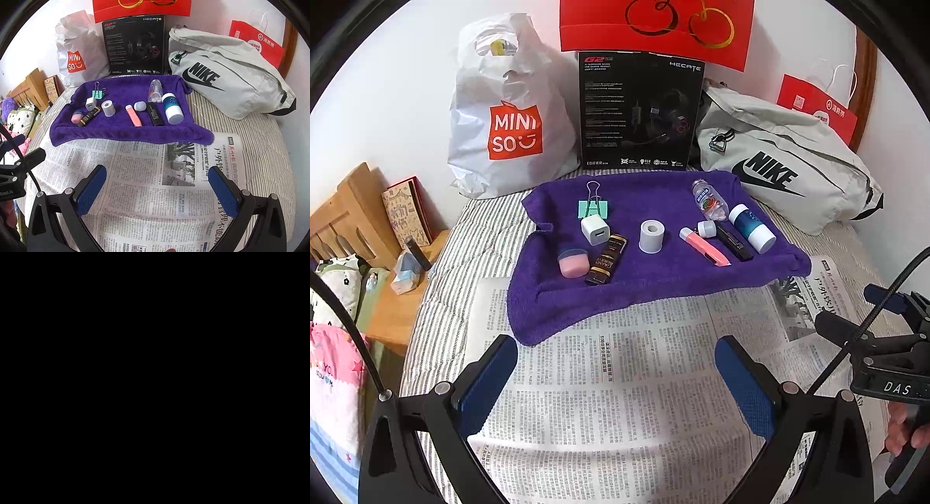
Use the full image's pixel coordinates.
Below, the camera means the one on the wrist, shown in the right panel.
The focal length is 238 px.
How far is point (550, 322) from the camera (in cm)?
22.5
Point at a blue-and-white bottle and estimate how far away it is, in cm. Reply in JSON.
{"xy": [751, 229], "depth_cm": 29.2}
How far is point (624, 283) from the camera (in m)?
0.229
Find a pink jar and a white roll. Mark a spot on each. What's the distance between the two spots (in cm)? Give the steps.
Pink jar: at (573, 263), depth: about 26.2 cm
White roll: at (652, 236), depth: about 27.5 cm
Gap across the image: about 9.6 cm
Depth gap = 27.5 - 26.2 = 1.3 cm
Straight-line distance = sqrt(gap across the image^2 + depth gap^2) = sqrt(9.6^2 + 1.3^2) = 9.7 cm
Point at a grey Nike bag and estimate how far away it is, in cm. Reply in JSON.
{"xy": [782, 171], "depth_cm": 31.3}
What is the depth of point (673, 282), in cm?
23.3
